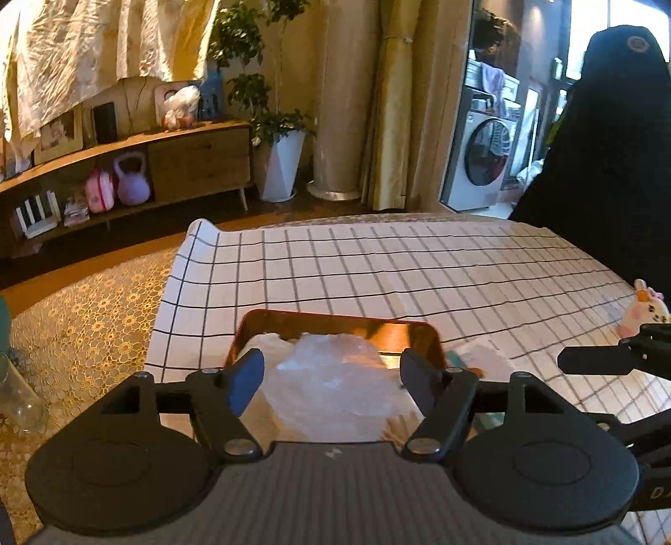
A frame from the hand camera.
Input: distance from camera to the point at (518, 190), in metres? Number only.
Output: 2.156
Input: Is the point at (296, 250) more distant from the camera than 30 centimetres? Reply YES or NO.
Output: YES.
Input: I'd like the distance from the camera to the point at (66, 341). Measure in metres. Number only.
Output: 0.291
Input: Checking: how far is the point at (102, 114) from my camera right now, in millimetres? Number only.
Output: 1118
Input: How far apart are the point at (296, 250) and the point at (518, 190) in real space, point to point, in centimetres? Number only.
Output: 238.9
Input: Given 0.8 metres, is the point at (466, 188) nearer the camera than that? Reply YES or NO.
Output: NO.
